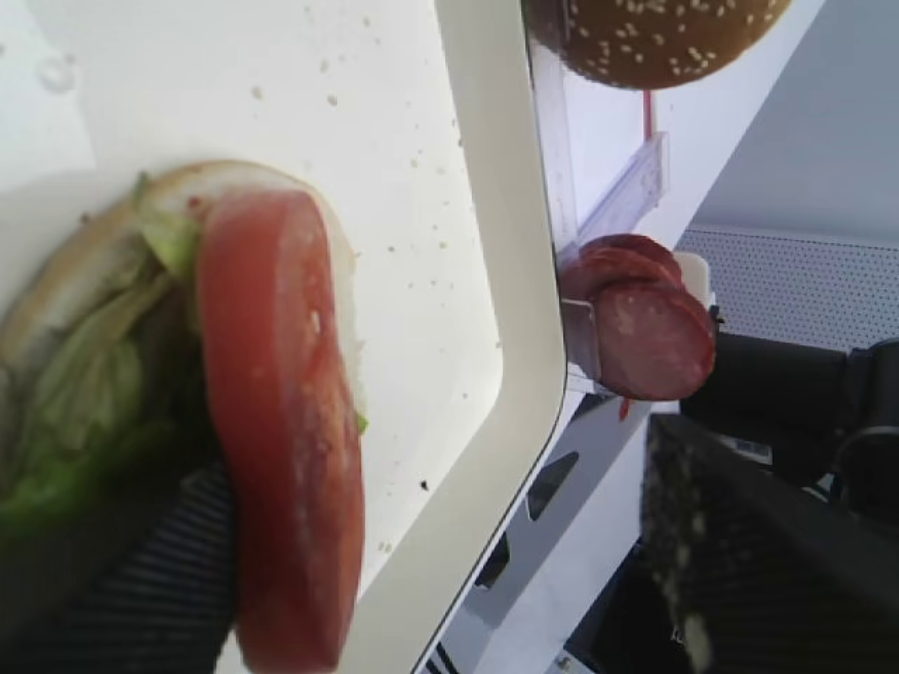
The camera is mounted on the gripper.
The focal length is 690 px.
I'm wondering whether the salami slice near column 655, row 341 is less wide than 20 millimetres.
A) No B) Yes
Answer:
A
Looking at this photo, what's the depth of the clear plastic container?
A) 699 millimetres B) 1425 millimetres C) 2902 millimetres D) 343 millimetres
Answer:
D
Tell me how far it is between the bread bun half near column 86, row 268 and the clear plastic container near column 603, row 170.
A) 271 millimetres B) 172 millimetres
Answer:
A
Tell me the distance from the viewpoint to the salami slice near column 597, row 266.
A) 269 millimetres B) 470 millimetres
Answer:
A
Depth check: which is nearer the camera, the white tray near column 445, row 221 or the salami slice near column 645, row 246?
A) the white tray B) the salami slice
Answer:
A
